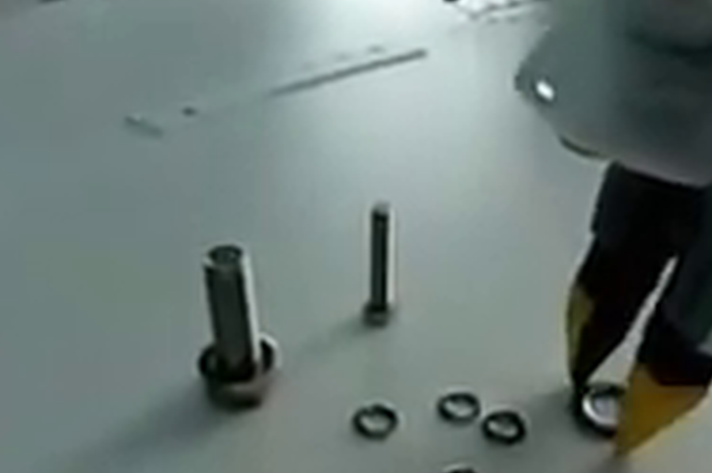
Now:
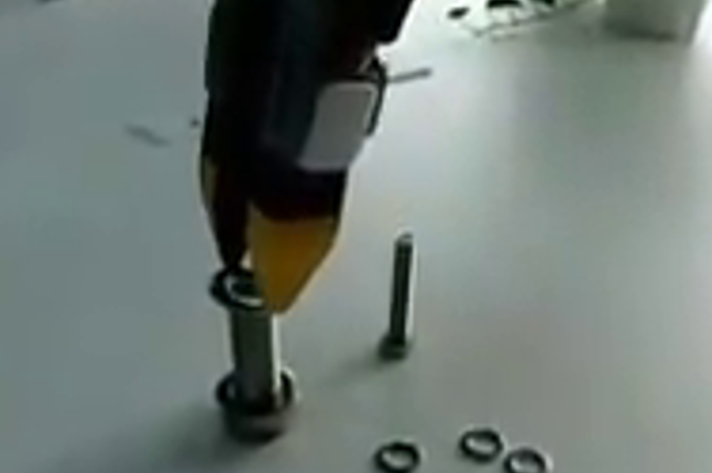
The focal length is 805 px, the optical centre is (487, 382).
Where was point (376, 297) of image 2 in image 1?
[358, 265]
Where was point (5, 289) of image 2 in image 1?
[2, 278]
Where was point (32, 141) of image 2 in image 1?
[31, 137]
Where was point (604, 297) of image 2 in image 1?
hidden
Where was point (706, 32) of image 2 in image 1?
hidden
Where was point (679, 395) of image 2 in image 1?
hidden
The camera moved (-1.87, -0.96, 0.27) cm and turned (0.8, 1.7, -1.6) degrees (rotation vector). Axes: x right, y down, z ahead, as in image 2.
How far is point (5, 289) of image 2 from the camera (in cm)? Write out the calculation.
Same point in image 1: (2, 278)
Lens distortion: too large to triangulate
Depth ≈ 38.1 cm
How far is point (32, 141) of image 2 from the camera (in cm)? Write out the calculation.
Same point in image 1: (31, 137)
Lens distortion: too large to triangulate
Depth ≈ 53.2 cm
